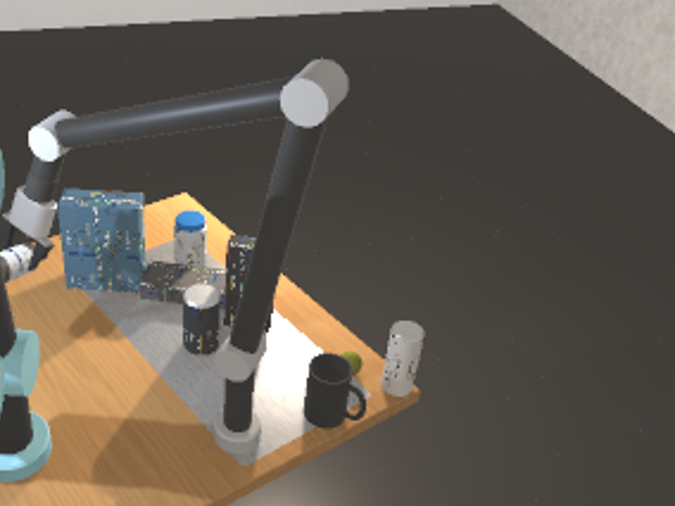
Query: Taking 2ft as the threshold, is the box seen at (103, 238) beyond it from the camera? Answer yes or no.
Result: yes
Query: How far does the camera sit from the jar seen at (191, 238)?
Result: Roughly 5.3ft.
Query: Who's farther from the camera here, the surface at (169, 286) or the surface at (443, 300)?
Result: The surface at (443, 300), it's more distant.
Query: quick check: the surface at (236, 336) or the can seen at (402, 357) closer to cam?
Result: The closer one is the surface at (236, 336).
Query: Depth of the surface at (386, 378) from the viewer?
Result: Maybe 4.7ft.
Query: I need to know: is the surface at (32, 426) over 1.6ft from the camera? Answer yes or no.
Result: yes
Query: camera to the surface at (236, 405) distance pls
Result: Estimated at 4.1ft.
